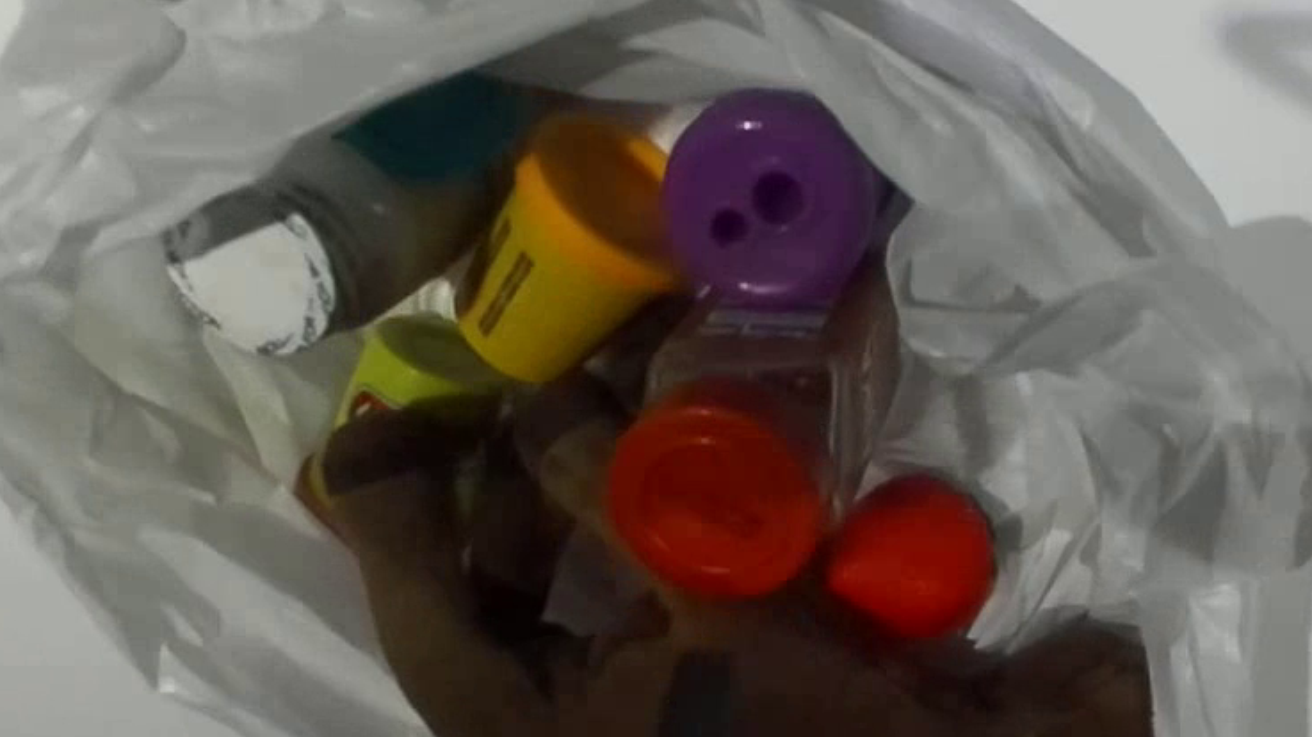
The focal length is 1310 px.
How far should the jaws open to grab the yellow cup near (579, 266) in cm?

4.2

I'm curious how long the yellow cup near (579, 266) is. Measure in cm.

6.8

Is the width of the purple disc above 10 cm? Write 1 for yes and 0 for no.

0

